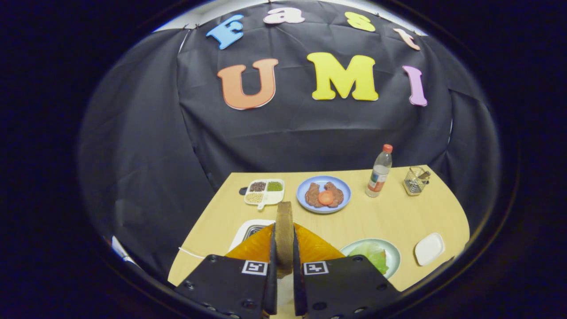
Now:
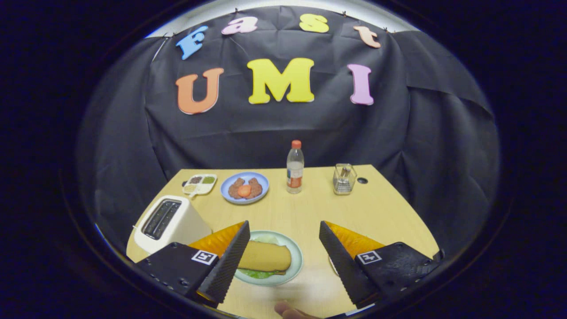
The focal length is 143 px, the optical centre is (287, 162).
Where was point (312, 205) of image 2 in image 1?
[393, 208]
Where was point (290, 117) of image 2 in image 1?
[356, 115]
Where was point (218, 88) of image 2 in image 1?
[275, 81]
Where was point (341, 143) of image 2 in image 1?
[400, 144]
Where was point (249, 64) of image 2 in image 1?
[309, 57]
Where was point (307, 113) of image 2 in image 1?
[371, 112]
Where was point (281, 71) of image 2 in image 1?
[344, 67]
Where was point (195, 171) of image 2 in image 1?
[251, 175]
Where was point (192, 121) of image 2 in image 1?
[243, 117]
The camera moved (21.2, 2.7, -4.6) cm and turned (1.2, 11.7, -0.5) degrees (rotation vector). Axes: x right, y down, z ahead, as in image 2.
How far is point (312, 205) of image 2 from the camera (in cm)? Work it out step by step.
In image 1: (393, 208)
Lens distortion: too large to triangulate
Depth by eye ~ 50.3 cm
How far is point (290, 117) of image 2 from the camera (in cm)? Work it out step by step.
In image 1: (356, 115)
Lens distortion: too large to triangulate
Depth by eye ~ 75.8 cm
